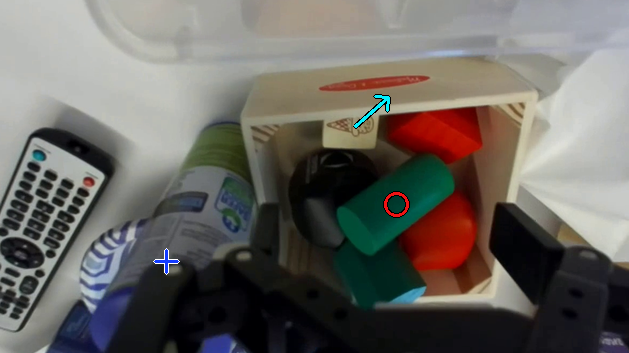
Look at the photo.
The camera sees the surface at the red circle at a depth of 197 millimeters.
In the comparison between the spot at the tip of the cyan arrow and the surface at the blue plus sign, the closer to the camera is the surface at the blue plus sign.
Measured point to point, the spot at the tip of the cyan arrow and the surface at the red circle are 54 millimeters apart.
